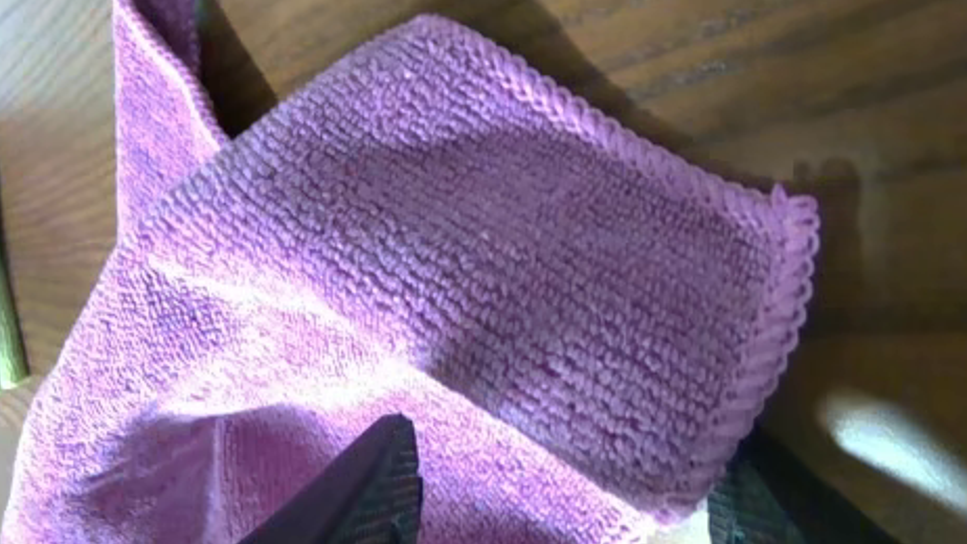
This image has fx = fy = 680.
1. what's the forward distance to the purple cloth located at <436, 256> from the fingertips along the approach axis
0.7 centimeters
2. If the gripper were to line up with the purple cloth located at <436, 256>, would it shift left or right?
left
